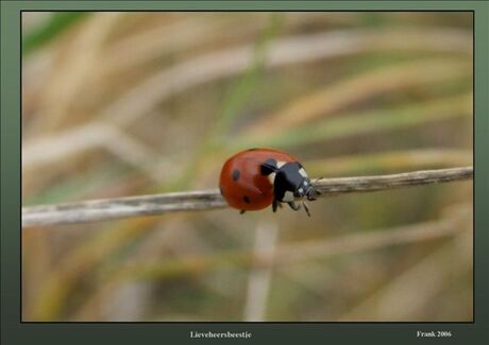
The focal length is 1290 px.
The real-world width of the twig at (217, 199) is close to 1 millimetre.
